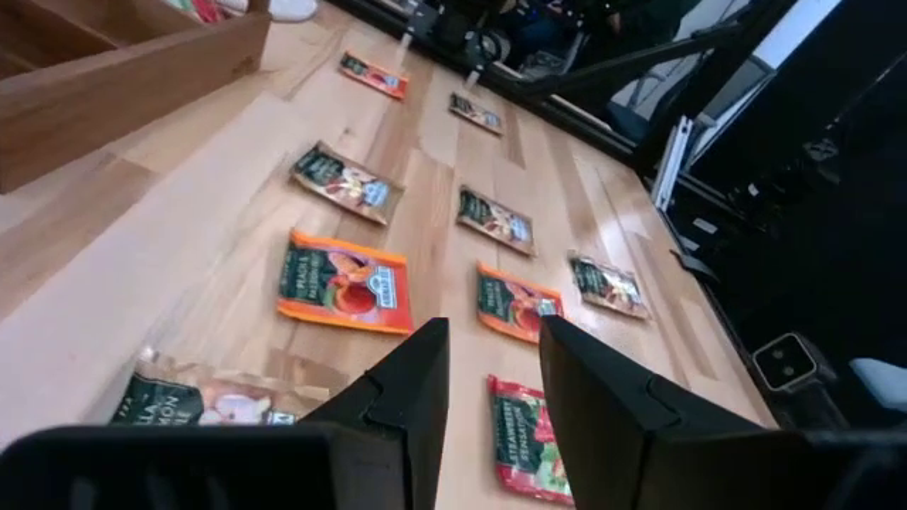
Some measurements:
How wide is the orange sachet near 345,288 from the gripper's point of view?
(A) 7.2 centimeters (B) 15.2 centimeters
A
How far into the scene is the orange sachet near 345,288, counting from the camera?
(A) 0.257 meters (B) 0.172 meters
A
